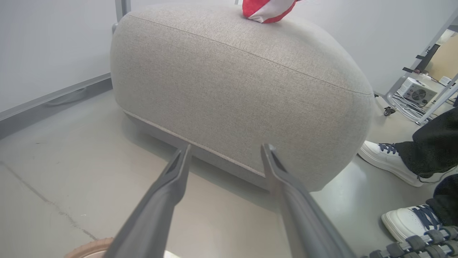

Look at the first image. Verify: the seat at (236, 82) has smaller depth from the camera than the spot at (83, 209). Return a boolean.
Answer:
True
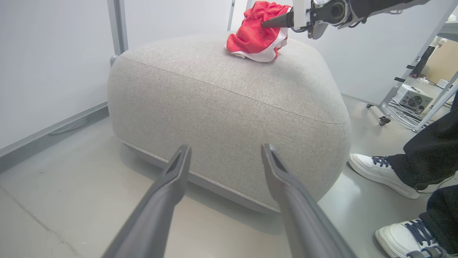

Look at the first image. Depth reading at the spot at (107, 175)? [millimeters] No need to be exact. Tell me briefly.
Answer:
Maybe 403 millimeters.
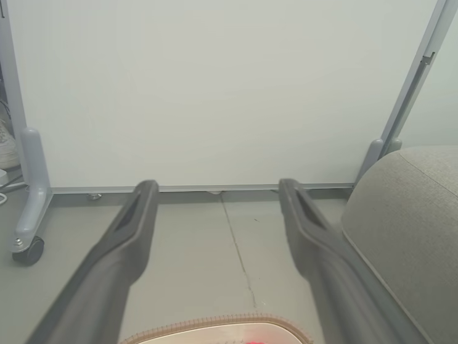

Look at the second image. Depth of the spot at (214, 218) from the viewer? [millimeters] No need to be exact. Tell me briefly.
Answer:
Looks like 441 millimeters.
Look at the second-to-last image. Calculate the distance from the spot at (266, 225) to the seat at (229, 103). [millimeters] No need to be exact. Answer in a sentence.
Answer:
I'd say 342 millimeters.
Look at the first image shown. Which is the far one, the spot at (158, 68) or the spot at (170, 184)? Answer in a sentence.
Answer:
The spot at (158, 68) is deeper.
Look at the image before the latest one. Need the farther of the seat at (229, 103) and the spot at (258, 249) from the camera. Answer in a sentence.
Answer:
I'd go with the spot at (258, 249).
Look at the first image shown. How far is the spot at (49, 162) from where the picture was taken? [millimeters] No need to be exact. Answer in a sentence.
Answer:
It's about 394 millimeters away.
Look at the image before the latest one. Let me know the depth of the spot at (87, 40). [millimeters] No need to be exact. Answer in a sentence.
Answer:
It's roughly 524 millimeters from the lens.
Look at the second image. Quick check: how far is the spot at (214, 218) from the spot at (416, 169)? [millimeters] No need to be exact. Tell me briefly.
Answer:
Roughly 691 millimeters.
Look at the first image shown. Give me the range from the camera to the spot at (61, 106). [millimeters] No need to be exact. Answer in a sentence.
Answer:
The camera is 548 millimeters from the spot at (61, 106).
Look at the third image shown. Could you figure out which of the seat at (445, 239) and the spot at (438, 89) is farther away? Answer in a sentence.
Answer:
That would be the spot at (438, 89).
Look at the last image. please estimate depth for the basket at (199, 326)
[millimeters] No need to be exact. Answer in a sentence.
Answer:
I'd say 434 millimeters.
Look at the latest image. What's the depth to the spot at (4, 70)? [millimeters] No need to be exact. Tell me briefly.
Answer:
Around 553 millimeters.
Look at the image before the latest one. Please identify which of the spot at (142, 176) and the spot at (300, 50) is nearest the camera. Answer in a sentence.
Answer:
It's the spot at (142, 176).
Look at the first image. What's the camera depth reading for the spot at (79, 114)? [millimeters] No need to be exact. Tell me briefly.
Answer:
Close to 535 millimeters.
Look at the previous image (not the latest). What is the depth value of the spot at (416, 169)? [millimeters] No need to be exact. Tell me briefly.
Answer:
About 559 millimeters.
